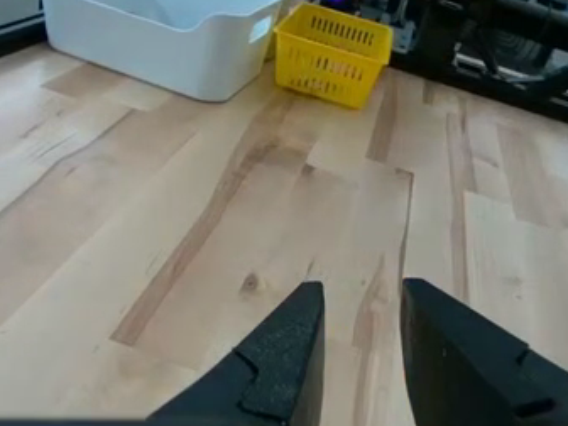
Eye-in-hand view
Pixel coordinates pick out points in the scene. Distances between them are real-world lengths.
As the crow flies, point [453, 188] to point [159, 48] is 0.28m.
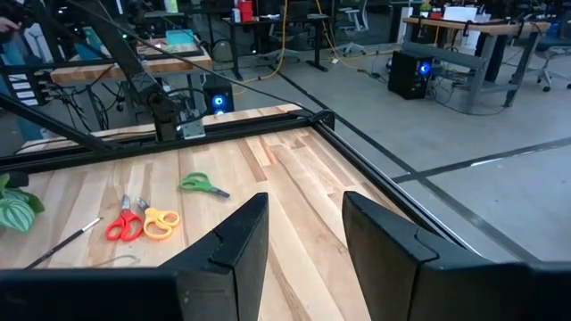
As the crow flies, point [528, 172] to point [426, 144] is 0.73m.
